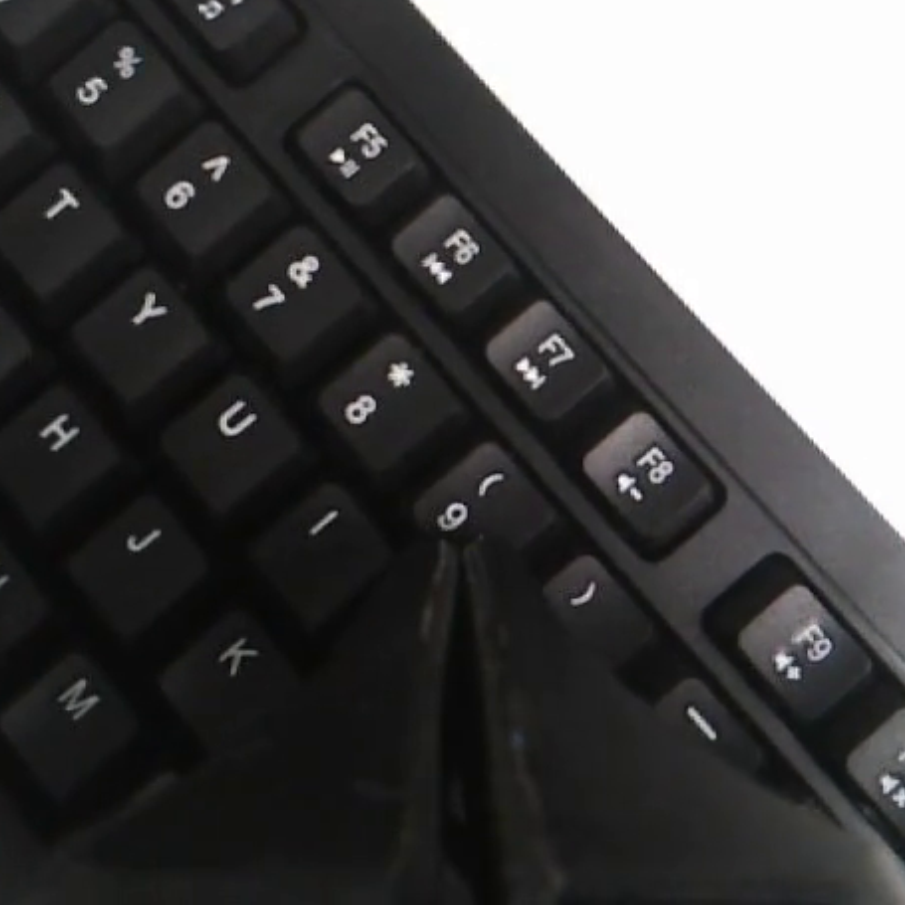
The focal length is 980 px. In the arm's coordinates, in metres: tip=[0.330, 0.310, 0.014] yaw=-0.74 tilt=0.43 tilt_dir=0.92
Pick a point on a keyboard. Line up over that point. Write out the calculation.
Keyboard: pixel (189, 323)
Going straight down, the gripper lands at: (460, 654)
Gap right in the image ≈ -0.036 m
Gap up in the image ≈ 0.042 m
Image right, in the arm's axes = (cos(yaw), sin(yaw)) = (cos(-0.74), sin(-0.74)) = (0.738, -0.674)
Image up, in the arm's axes = (-sin(yaw), cos(yaw)) = (0.674, 0.738)
Move = gap right · image right + gap up · image up = -0.036 · (0.738, -0.674) + 0.042 · (0.674, 0.738) = (0.002, 0.055) m
New position = tip + move = (0.330, 0.310) + (0.002, 0.055) = (0.332, 0.365) m
Length of the move = √(0.002² + 0.055²) = 0.055 m
Lined up to begin with (within 0.02 m)? 0.055 ≥ 0.02, so no
